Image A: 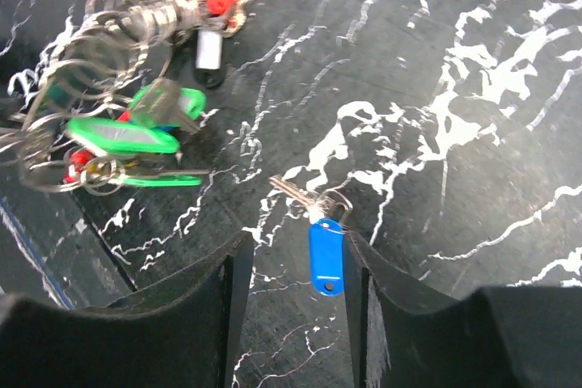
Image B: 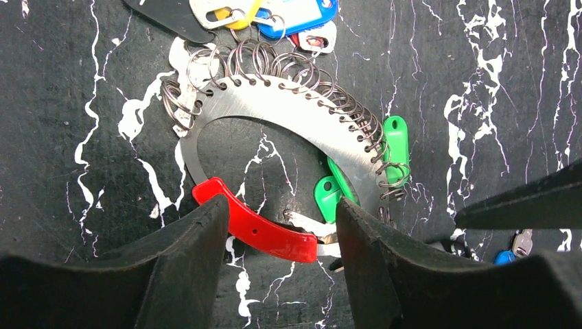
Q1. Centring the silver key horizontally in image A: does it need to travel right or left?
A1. right

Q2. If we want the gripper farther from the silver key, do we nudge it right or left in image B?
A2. left

